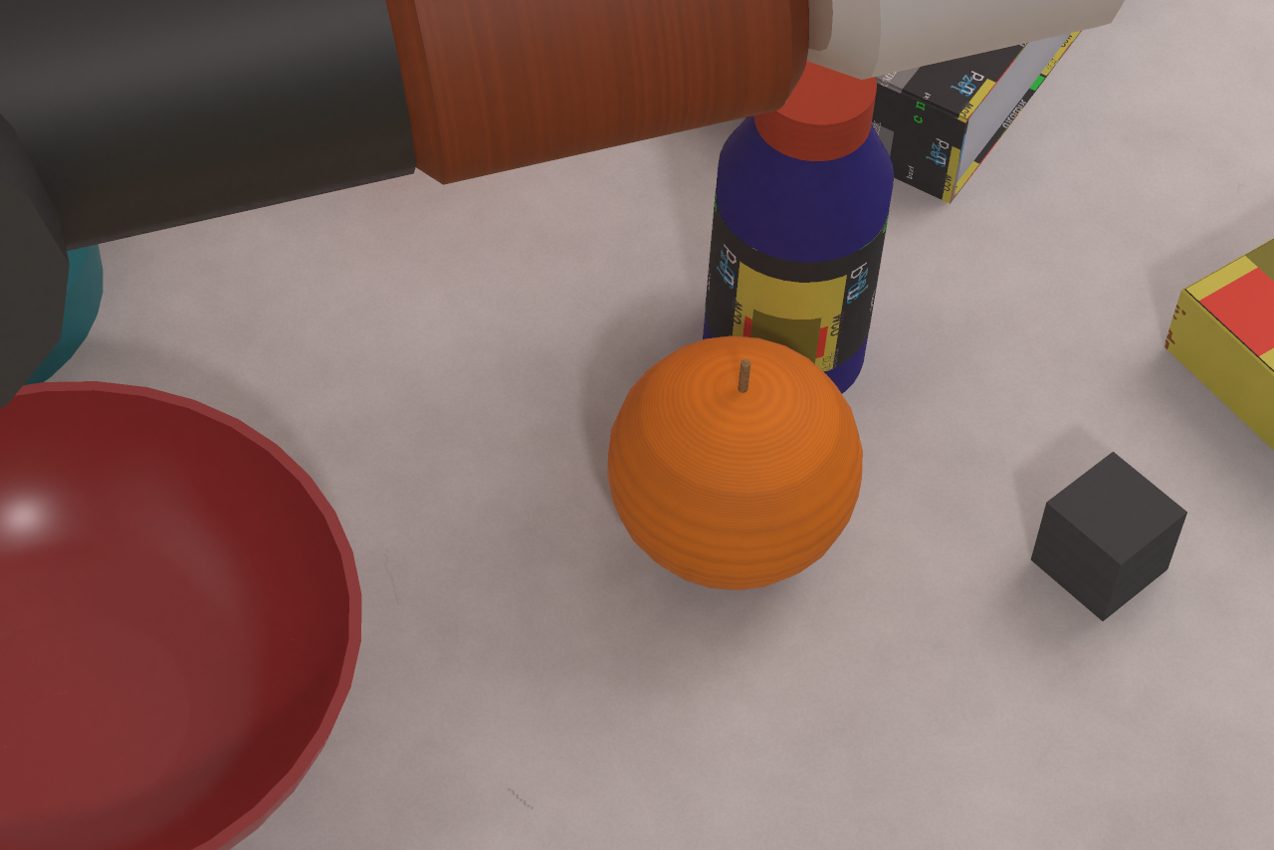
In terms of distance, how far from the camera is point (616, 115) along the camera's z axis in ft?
1.00

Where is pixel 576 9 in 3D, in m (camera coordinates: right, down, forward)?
(-0.007, -0.047, 0.292)

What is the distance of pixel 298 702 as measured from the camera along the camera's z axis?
630mm

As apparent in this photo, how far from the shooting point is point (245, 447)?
64.9 cm

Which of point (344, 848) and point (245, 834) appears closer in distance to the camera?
point (245, 834)

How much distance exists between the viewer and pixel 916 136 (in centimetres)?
75.5

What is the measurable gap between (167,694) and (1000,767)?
8.27 inches

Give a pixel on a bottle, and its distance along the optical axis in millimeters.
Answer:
(802, 224), 658 millimeters

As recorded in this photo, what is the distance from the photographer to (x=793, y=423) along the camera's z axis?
0.64 metres

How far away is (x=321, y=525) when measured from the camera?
2.083 feet

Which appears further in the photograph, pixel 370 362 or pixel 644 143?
pixel 644 143

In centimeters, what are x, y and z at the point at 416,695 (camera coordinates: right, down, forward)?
(-5.6, 6.9, 65.4)

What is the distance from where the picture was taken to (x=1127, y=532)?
662 mm

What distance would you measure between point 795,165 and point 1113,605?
0.14 m

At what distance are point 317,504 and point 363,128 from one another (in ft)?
1.13

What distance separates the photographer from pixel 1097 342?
0.73 metres

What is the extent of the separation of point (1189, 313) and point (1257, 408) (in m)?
0.03

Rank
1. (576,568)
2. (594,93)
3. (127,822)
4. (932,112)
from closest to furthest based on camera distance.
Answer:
(594,93)
(127,822)
(576,568)
(932,112)
